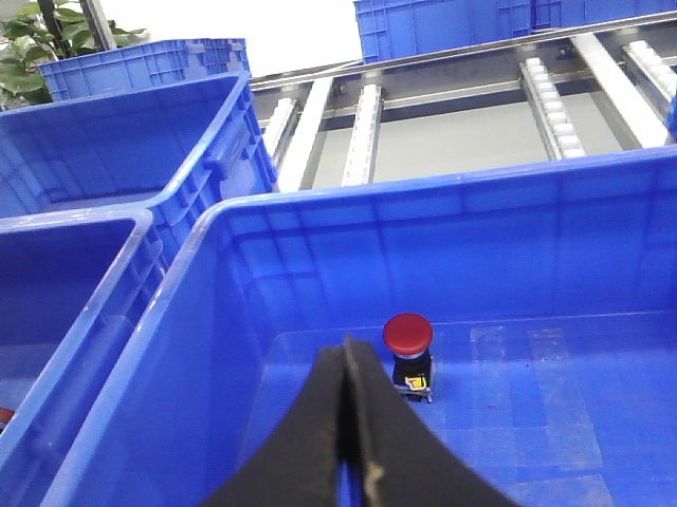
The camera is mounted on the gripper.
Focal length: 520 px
What's the sideways correction so the jaws line up with the red button located at (407, 332)?
=> 0.051 metres to the right
What forward advance puts the fingertips level with the red button located at (407, 332)?
=> 0.255 metres
